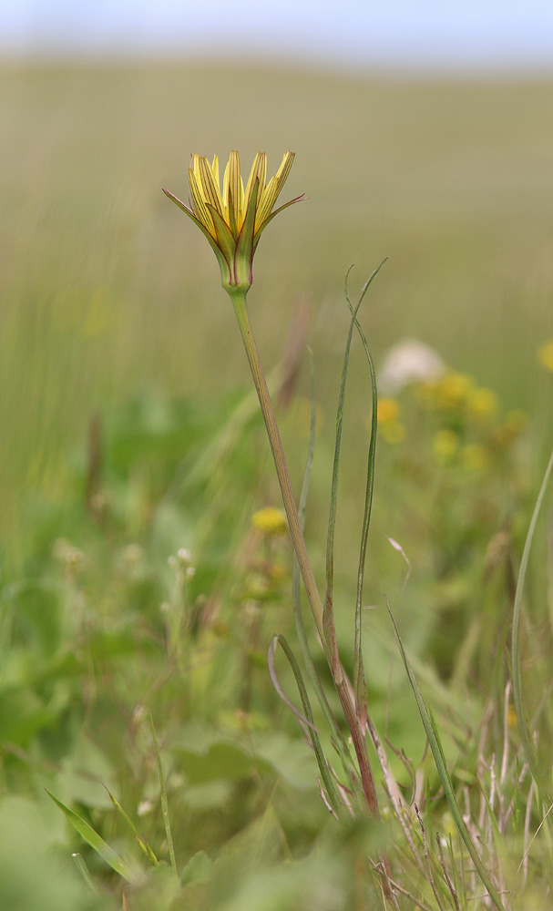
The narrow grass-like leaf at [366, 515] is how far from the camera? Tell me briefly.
Around 26.4 cm.
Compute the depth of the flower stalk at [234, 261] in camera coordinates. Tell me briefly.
Roughly 24.9 cm.
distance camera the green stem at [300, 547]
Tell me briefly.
Maybe 25.5 cm.
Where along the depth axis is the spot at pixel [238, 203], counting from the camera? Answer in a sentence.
It's roughly 24.7 cm from the lens.
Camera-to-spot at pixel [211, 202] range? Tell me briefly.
Somewhere near 24.5 cm.
